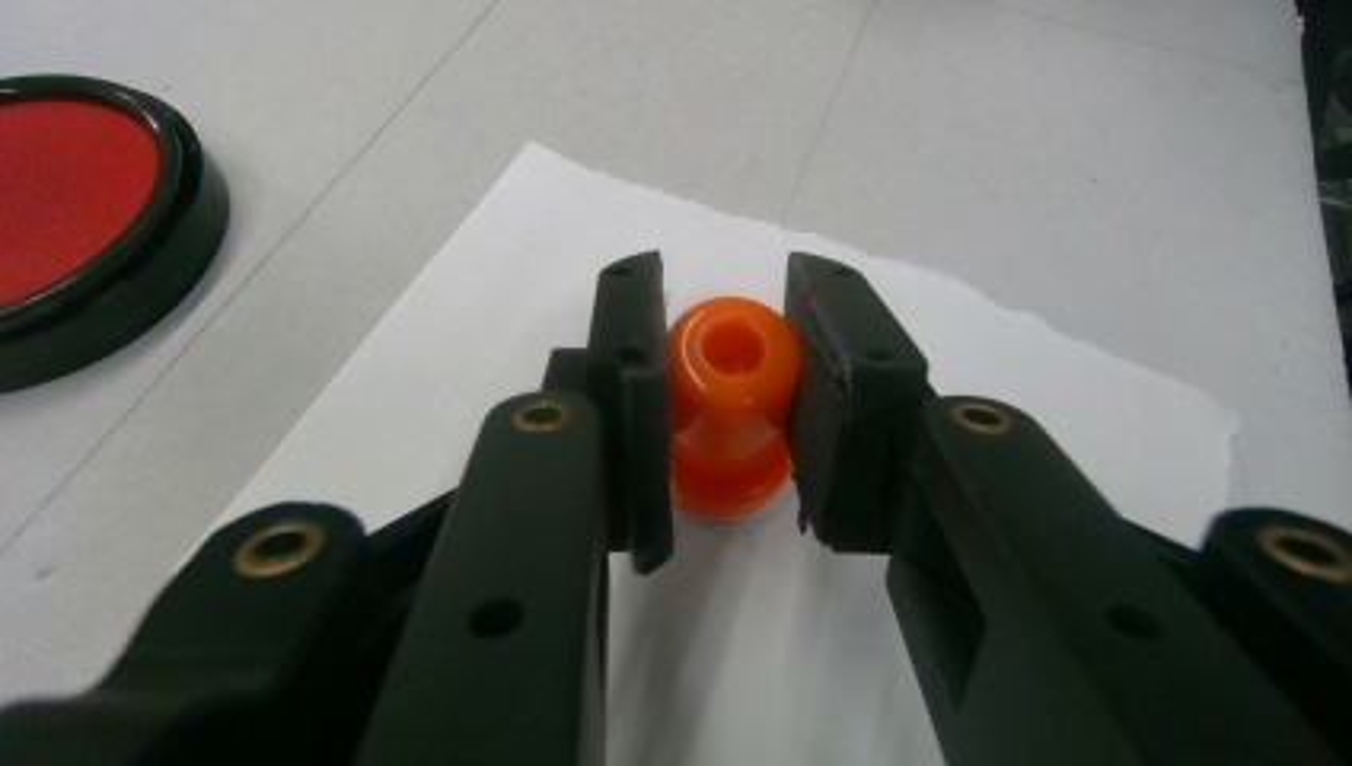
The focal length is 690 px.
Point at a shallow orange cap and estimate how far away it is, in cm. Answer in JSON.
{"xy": [734, 352], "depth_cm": 9.7}
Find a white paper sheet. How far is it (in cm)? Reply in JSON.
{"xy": [763, 678], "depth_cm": 9.9}
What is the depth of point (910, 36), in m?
0.18
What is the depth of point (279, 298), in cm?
13.0
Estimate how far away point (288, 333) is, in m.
0.13
